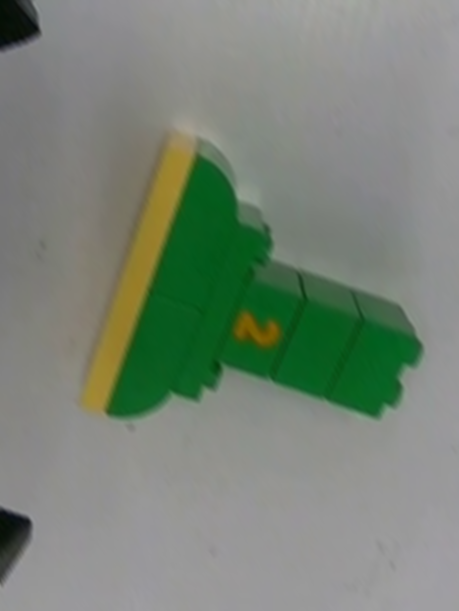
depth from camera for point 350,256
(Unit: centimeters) 31.0 cm
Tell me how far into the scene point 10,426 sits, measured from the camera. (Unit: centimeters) 33.3 cm
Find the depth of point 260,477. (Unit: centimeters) 34.0 cm
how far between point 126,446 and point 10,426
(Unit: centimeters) 4.6 cm
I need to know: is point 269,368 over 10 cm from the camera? yes
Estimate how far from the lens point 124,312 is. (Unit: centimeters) 28.6 cm
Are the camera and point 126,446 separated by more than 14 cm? yes
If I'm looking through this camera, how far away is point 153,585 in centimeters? 35.8 cm
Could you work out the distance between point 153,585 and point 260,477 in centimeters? 6.7 cm
